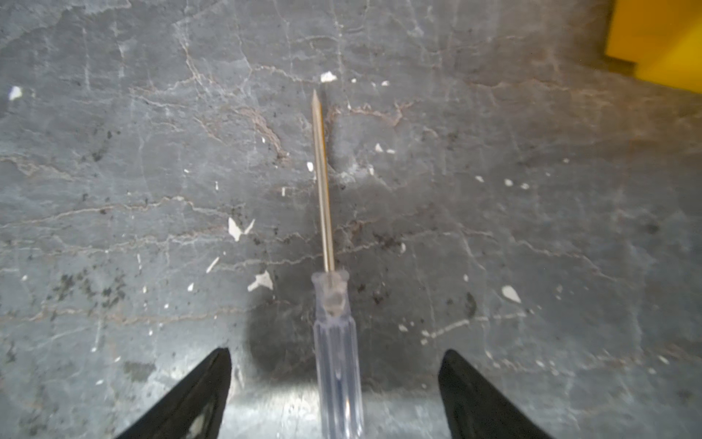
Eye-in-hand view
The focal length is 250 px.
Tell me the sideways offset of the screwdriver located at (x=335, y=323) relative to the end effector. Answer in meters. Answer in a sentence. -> The lateral move that lines the hand up with the screwdriver located at (x=335, y=323) is 0.001 m left.
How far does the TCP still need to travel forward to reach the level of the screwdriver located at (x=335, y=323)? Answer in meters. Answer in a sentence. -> Moving straight along its axis, the tool tip reaches the level of the screwdriver located at (x=335, y=323) after 0.014 m.
